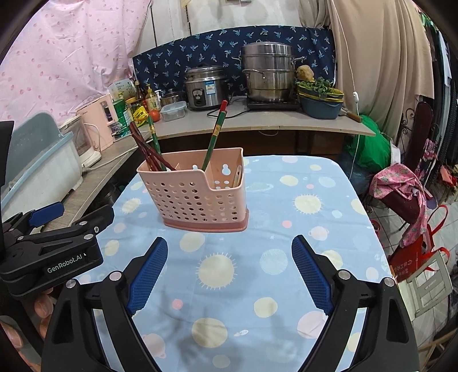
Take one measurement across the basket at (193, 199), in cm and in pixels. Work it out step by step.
Real size ≈ 16.1 cm
Edges: (189, 150), (195, 231)
Size in the image = √((195 − 189)² + (231 − 150)²) = 81 px
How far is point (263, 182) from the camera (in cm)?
44.5
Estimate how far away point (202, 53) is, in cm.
91.6
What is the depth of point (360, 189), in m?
0.934
